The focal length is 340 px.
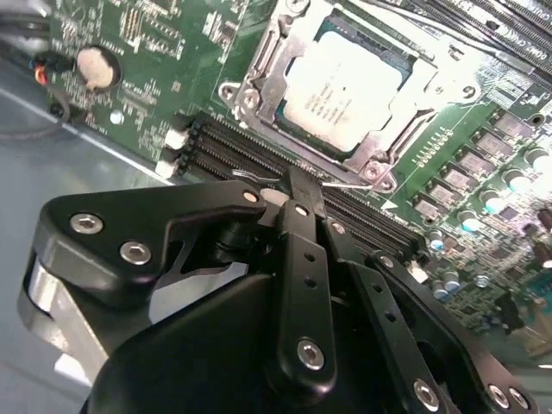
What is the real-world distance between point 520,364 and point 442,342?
0.136m

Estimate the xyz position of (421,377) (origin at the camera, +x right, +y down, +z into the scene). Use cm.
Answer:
(3.1, 3.6, 7.1)

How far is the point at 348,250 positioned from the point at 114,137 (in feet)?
0.521

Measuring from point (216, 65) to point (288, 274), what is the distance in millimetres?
122

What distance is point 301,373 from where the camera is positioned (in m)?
0.061

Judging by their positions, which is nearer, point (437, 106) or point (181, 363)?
point (181, 363)

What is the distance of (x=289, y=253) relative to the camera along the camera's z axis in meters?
0.093

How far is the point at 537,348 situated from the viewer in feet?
0.601

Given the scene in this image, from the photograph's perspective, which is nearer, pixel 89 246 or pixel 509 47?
pixel 89 246

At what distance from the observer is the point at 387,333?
7.9 cm

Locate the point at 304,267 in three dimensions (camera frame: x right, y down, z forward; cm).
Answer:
(0.8, 1.7, 9.0)

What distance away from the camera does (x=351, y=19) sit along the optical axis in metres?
0.138

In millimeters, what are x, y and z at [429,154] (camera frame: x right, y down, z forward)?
(75, -24, 166)

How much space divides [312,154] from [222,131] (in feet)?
0.162

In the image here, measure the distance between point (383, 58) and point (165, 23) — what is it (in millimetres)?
102

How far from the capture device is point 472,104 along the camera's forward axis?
0.491ft

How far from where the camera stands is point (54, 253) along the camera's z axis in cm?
6.8

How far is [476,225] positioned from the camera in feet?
0.564

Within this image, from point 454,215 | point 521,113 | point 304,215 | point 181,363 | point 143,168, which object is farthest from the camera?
point 143,168

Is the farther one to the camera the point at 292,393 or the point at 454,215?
the point at 454,215

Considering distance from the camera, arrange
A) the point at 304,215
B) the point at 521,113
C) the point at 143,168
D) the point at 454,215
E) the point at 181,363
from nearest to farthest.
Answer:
the point at 181,363 < the point at 304,215 < the point at 521,113 < the point at 454,215 < the point at 143,168

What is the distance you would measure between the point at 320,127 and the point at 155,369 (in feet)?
0.429

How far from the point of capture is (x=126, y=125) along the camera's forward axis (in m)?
0.197
